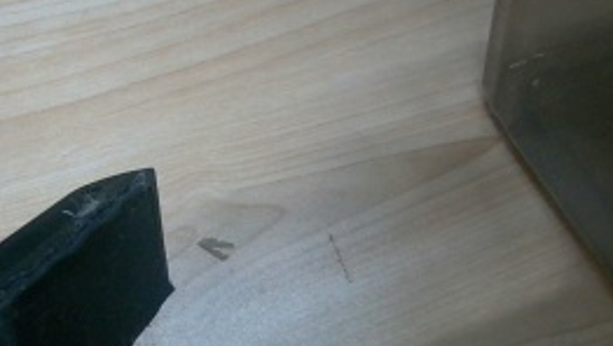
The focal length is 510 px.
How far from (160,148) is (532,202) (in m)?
0.115

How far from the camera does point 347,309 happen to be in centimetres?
13.2

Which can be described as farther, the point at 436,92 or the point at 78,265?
the point at 436,92

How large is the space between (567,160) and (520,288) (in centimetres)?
4.1

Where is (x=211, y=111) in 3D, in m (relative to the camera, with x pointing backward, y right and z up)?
(-0.172, -0.030, 0.020)

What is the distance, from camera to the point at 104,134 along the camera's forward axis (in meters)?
0.170

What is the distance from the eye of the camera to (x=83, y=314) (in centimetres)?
7.0

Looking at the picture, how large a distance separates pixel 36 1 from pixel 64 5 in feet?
0.037

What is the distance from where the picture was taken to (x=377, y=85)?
173mm

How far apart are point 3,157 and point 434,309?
0.450ft

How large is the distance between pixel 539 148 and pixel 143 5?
0.504 ft

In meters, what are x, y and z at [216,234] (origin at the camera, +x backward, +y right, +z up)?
(-0.147, -0.025, -0.018)

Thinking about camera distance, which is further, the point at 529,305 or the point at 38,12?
the point at 38,12

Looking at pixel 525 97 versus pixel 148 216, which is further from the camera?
pixel 525 97

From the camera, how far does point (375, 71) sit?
0.177 metres

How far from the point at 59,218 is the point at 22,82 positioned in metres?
0.132

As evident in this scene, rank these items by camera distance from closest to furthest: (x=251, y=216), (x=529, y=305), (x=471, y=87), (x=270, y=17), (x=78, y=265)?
1. (x=78, y=265)
2. (x=529, y=305)
3. (x=251, y=216)
4. (x=471, y=87)
5. (x=270, y=17)

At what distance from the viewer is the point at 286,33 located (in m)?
0.189

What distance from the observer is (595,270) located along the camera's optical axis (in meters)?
0.132

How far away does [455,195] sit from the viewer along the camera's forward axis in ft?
0.485

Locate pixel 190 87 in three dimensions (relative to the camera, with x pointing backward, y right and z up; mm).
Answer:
(-178, -39, 29)

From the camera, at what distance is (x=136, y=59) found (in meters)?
0.186

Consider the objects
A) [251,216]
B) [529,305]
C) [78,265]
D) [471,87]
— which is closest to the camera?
[78,265]
